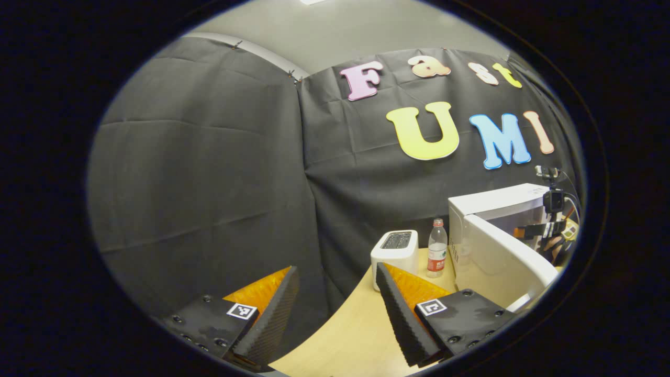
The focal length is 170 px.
distance from camera to pixel 249,75? [cm]
61.9 cm
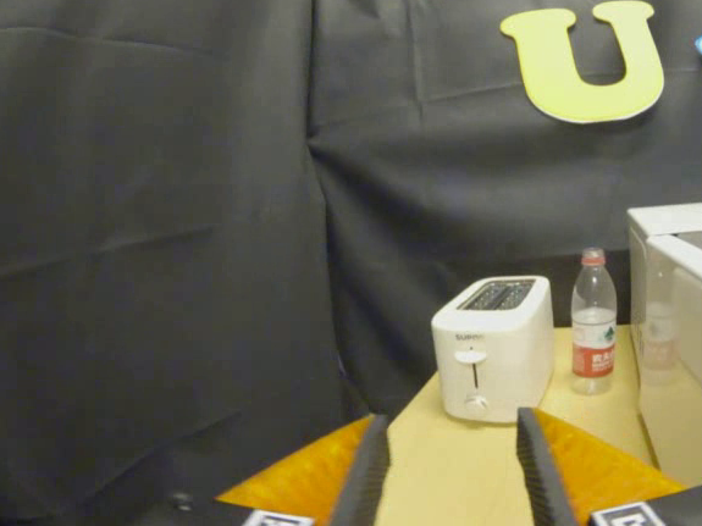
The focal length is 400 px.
distance from camera to pixel 260,303? [cm]
75.0 cm
